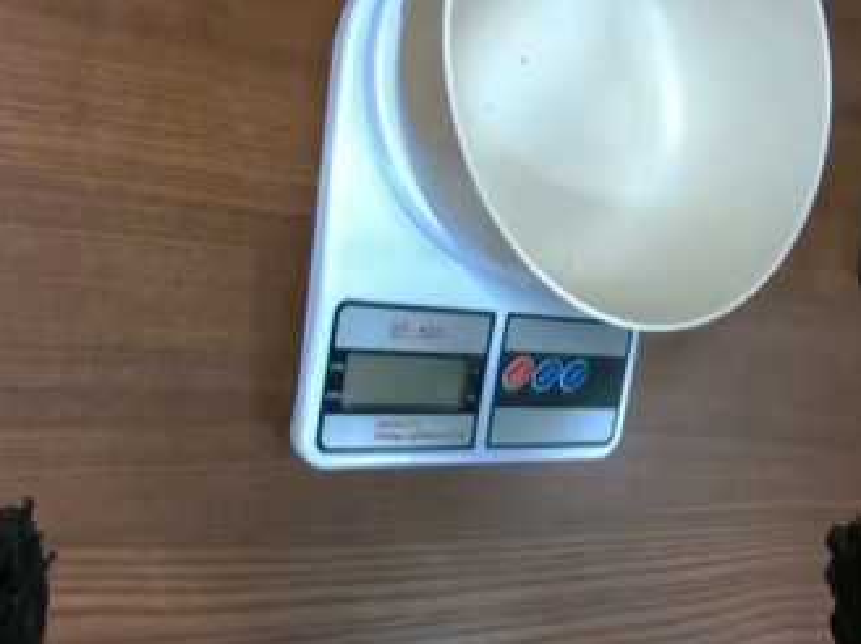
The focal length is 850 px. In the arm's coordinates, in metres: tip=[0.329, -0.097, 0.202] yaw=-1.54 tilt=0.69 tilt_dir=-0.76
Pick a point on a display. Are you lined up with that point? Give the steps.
Display: pixel (391, 378)
Where the gripper would land, going straight down: (124, 368)
Gap right in the picture ≈ 0.090 m
Gap up in the picture ≈ -0.006 m
Picture right, in the arm's axes = (cos(yaw), sin(yaw)) = (cos(-1.54), sin(-1.54)) = (0.031, -1.000)
Picture up, in the arm's axes = (-sin(yaw), cos(yaw)) = (1.000, 0.031)
Move = gap right × picture right + gap up × picture up = 0.090 × (0.031, -1.000) + (-0.006) × (1.000, 0.031) = (-0.003, -0.090) m
Goal = tip + move = (0.329, -0.097) + (-0.003, -0.090) = (0.326, -0.187) m
Length of the move = √((-0.003)² + (-0.090)²) = 0.090 m
Lined up (within 0.02 m)? 0.090 ≥ 0.02, so no
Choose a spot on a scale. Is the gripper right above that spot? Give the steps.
Scale: pixel (461, 373)
Where the gripper would land, going straight down: (124, 368)
Gap right in the picture ≈ 0.120 m
Gap up in the picture ≈ -0.006 m
Picture right, in the arm's axes = (cos(yaw), sin(yaw)) = (cos(-1.54), sin(-1.54)) = (0.031, -1.000)
Picture up, in the arm's axes = (-sin(yaw), cos(yaw)) = (1.000, 0.031)
Move = gap right × picture right + gap up × picture up = 0.120 × (0.031, -1.000) + (-0.006) × (1.000, 0.031) = (-0.002, -0.120) m
Goal = tip + move = (0.329, -0.097) + (-0.002, -0.120) = (0.327, -0.217) m
Length of the move = √((-0.002)² + (-0.120)²) = 0.120 m
Lined up (within 0.02 m)? 0.120 ≥ 0.02, so no
